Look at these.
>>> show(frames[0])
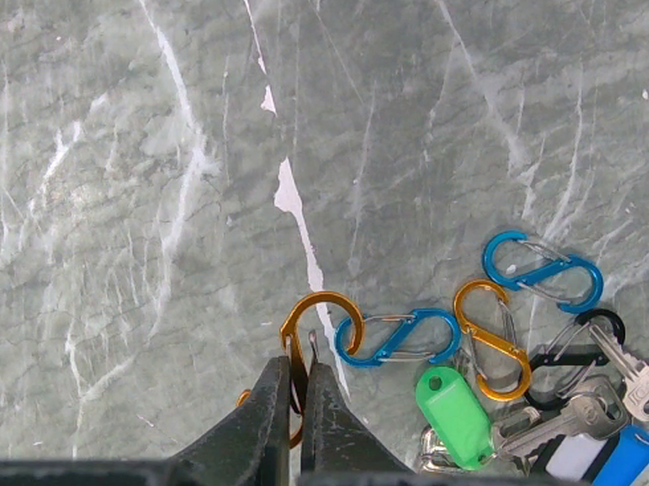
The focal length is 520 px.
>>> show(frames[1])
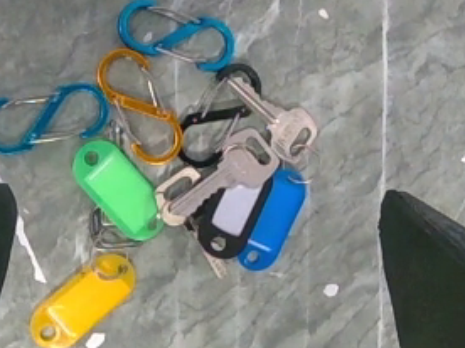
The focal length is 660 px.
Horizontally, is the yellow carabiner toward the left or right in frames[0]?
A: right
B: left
A
